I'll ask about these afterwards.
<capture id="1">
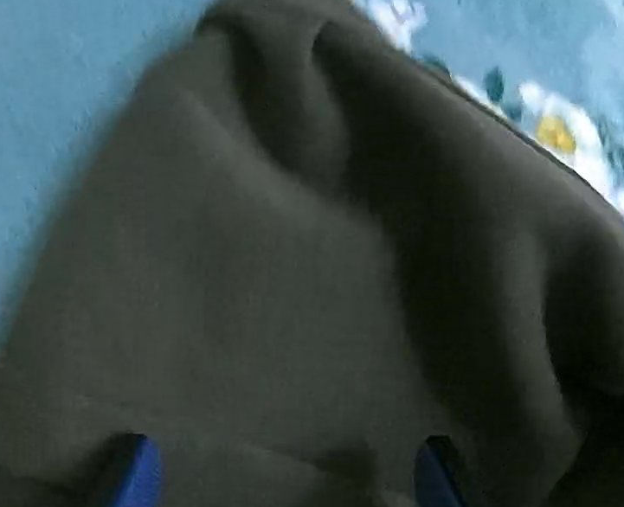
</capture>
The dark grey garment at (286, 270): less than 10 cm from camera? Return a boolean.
False
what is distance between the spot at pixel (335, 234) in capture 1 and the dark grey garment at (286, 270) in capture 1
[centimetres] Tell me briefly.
Looks like 1.8 cm.
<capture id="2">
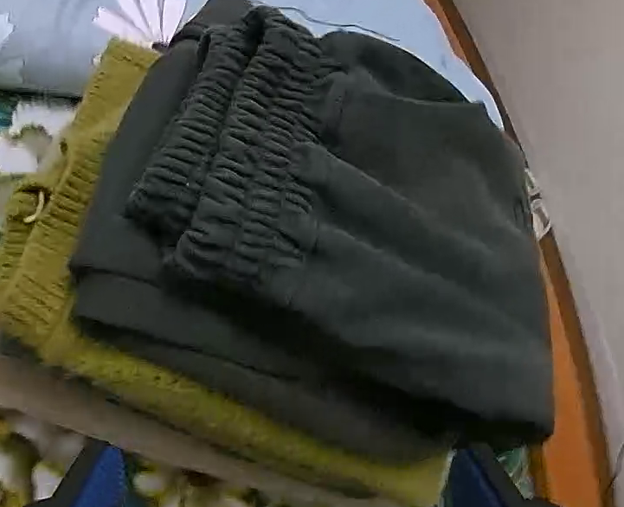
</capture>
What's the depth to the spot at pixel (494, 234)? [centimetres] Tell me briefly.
Somewhere near 24.8 cm.
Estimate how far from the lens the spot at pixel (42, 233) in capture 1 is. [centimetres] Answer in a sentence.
It's roughly 16.4 cm from the lens.
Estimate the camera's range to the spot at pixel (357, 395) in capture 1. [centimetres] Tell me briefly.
Estimated at 15.2 cm.
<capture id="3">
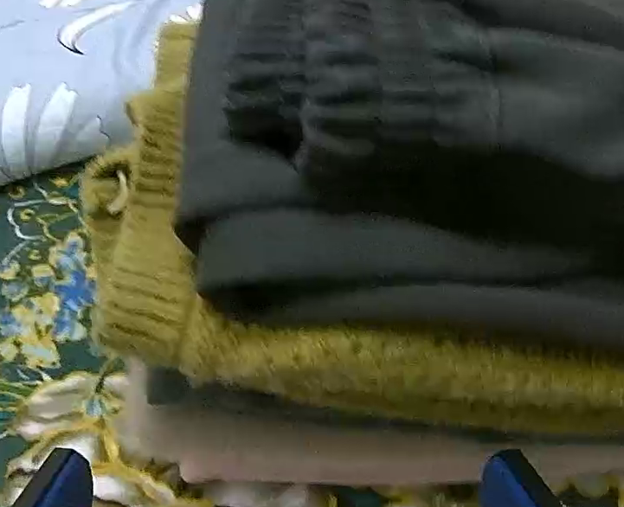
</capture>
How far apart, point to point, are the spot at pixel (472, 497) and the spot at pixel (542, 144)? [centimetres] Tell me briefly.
Roughly 22.6 cm.
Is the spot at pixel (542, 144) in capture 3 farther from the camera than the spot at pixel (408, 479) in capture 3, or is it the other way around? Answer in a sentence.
The spot at pixel (408, 479) in capture 3 is further away.
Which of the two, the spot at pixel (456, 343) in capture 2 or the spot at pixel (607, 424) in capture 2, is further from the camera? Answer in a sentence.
The spot at pixel (607, 424) in capture 2 is farther.
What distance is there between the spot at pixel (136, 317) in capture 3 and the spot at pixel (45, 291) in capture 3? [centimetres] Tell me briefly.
Around 24.3 cm.
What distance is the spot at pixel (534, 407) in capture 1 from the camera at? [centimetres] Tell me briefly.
Estimated at 13.9 cm.
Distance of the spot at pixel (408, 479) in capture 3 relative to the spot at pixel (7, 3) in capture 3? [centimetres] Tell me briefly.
Roughly 59.5 cm.
